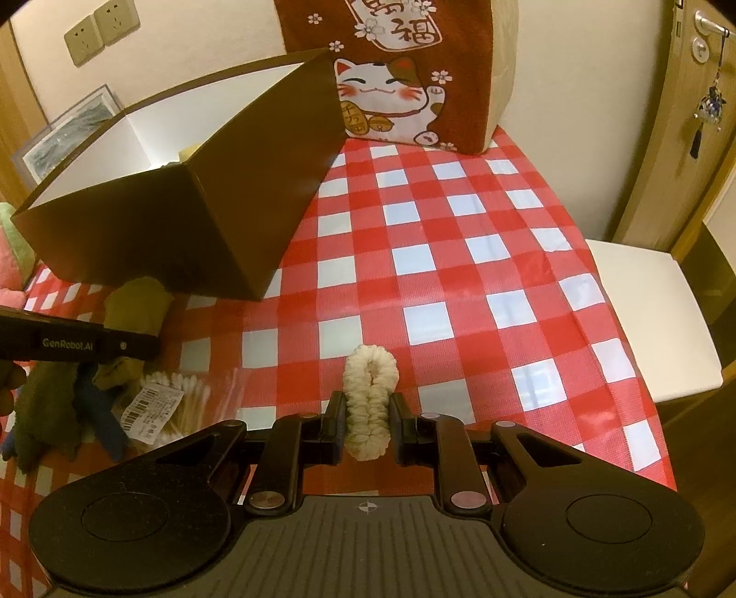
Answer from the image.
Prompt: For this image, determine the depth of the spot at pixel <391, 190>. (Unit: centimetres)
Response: about 30.0 cm

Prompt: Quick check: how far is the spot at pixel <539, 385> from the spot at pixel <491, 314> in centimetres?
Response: about 5.7 cm

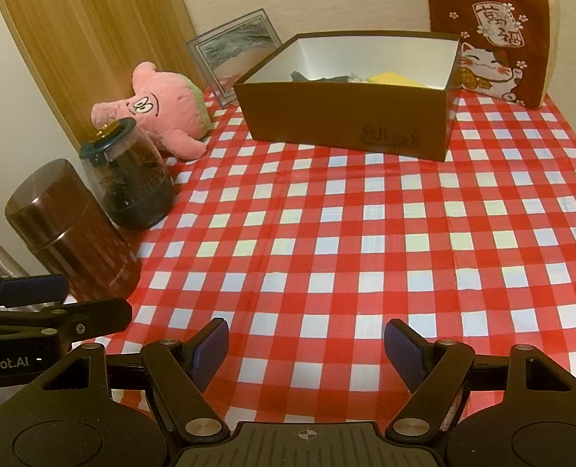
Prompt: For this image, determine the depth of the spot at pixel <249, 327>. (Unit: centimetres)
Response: about 37.9 cm

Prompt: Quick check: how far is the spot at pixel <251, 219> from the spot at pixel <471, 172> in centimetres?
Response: about 32.4 cm

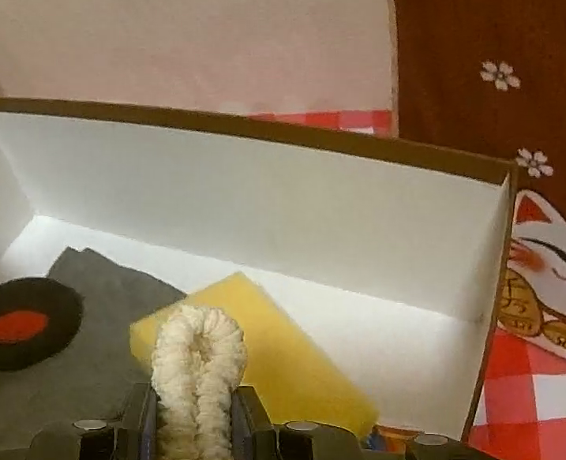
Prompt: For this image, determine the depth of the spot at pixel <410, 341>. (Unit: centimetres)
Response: about 32.6 cm

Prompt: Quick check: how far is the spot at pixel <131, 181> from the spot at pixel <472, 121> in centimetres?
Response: about 20.7 cm

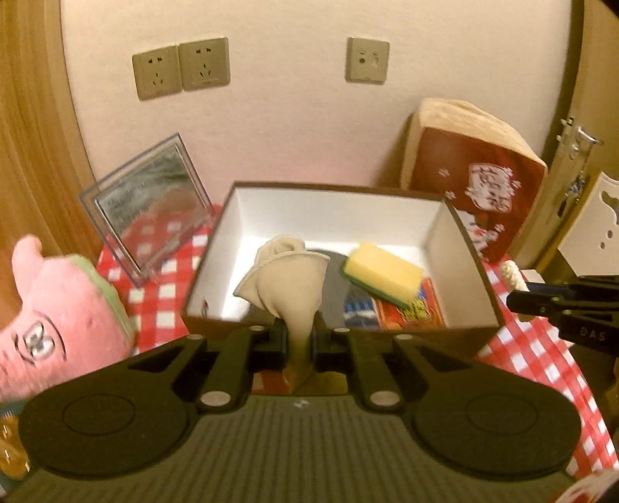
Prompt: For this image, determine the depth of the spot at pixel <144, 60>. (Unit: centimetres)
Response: about 36.8 cm

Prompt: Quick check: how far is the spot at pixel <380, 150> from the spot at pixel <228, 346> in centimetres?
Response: about 60.3 cm

